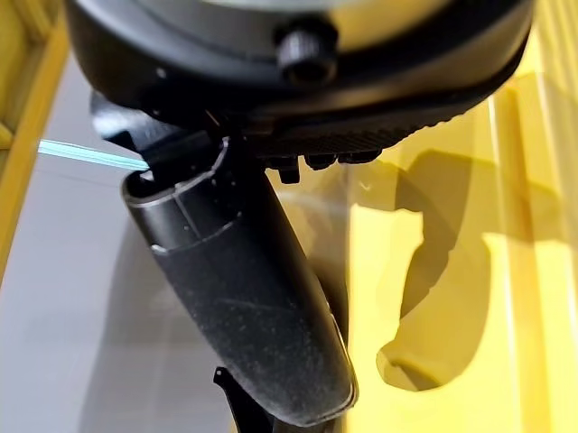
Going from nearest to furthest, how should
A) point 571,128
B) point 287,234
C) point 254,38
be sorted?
point 254,38
point 287,234
point 571,128

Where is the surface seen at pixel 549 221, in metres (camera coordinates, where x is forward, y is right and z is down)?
(0.104, 0.100, -0.001)

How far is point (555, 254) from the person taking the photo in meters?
0.10

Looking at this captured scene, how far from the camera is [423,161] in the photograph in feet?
0.39

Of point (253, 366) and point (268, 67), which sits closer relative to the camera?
point (268, 67)

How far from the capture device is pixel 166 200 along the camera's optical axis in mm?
60

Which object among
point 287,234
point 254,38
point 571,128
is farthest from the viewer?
point 571,128

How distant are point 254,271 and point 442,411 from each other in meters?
0.09

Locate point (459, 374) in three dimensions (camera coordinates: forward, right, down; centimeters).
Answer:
(9.7, 6.1, 5.4)

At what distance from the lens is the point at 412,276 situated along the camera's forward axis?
0.11 metres

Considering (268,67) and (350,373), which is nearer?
(268,67)

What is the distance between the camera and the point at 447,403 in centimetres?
9.7

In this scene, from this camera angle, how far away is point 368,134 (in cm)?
6.7

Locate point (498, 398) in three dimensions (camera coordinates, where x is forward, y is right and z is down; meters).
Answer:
(0.088, 0.069, 0.057)

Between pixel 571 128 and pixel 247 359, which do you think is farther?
pixel 571 128

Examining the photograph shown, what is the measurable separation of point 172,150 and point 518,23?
72 millimetres

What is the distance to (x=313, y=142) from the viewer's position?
0.07m

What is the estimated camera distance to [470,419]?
91 millimetres

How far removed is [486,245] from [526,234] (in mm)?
17

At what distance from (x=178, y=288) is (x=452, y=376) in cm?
10.0

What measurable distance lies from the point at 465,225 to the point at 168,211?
0.10 metres

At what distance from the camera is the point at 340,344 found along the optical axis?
9.4cm

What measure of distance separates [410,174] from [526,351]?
76mm
